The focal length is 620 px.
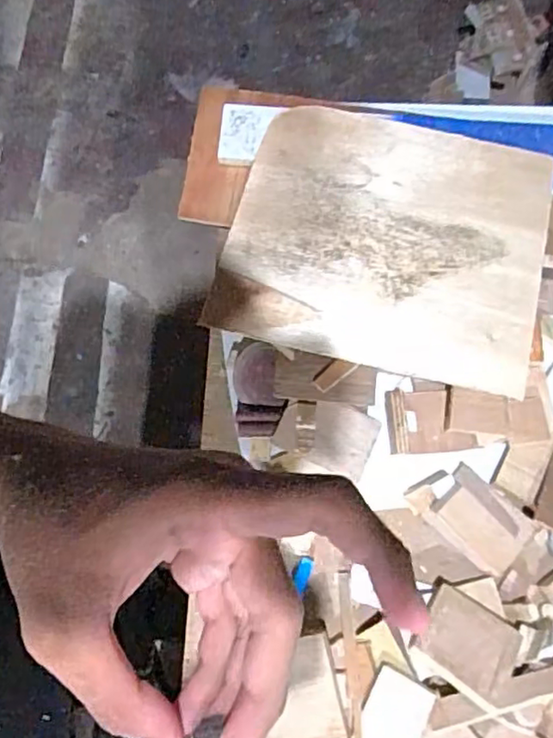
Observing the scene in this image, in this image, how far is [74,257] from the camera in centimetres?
158.2

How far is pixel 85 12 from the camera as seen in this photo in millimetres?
1753

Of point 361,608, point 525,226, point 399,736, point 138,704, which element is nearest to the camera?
point 138,704

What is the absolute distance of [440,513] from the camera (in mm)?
655

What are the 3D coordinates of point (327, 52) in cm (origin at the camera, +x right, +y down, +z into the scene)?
(14.4, -90.0, 178.0)

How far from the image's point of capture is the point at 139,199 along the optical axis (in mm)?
1605

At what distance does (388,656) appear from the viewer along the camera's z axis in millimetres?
601

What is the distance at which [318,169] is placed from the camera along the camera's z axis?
0.73 meters

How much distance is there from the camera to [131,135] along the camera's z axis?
1.66 metres

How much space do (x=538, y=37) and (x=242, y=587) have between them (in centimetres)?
177.1

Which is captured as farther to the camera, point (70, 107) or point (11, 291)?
point (70, 107)

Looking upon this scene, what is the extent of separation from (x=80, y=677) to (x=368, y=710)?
18.37 inches

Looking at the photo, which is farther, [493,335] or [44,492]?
[493,335]

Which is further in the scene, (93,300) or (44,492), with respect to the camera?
(93,300)

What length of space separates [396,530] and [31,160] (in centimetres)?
145.0

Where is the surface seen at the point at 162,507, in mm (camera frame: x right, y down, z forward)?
(-37, 45, 201)

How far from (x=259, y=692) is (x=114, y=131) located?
5.520 ft

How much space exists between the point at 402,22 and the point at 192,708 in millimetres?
1884

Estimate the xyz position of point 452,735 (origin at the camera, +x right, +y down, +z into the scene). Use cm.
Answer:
(16.1, 33.6, 56.9)

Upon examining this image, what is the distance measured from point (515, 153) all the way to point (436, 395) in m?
0.31

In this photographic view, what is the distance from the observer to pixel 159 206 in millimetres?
1605

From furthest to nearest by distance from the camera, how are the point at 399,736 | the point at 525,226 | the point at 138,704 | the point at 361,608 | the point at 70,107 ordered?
the point at 70,107 → the point at 525,226 → the point at 361,608 → the point at 399,736 → the point at 138,704

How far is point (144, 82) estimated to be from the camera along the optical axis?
5.620ft
